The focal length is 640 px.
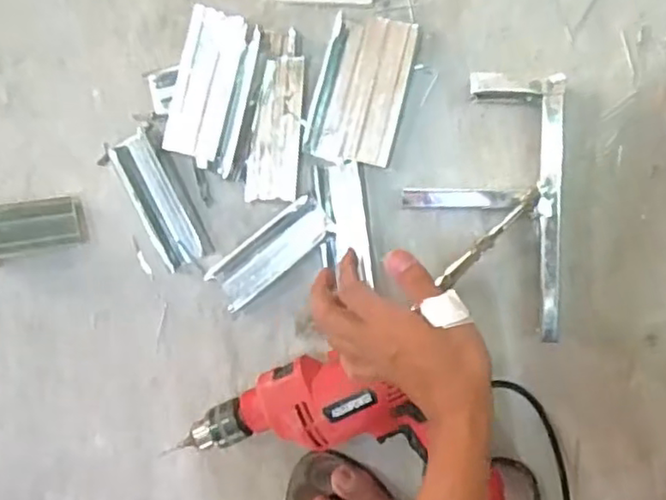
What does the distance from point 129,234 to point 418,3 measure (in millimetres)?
367

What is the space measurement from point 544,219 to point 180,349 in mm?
389

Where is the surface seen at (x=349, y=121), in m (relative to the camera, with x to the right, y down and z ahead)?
(0.016, -0.123, 0.616)

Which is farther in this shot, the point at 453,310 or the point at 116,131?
the point at 116,131

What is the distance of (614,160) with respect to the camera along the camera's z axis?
590mm

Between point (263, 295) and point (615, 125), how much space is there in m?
0.374

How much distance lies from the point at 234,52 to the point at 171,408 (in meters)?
0.369

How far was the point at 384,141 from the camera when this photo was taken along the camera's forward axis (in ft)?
2.006

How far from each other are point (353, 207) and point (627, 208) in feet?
0.858

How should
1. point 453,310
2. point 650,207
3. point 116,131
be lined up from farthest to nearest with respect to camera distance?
point 116,131
point 650,207
point 453,310

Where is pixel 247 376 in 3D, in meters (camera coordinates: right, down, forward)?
(-0.086, 0.127, 0.662)

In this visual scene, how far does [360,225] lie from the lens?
0.621m

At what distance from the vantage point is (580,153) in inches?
23.53

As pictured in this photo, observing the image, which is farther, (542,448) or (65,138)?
(65,138)

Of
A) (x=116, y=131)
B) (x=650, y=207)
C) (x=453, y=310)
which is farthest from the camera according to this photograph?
(x=116, y=131)

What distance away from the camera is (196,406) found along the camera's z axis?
2.230 feet

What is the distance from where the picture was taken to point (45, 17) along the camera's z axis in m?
0.666

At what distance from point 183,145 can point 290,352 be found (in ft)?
0.741

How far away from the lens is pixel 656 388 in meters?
0.592

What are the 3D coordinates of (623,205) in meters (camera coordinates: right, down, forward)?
(0.277, -0.042, 0.594)

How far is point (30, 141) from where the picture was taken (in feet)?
2.211

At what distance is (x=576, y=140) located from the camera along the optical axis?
596mm

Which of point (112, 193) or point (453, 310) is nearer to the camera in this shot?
point (453, 310)
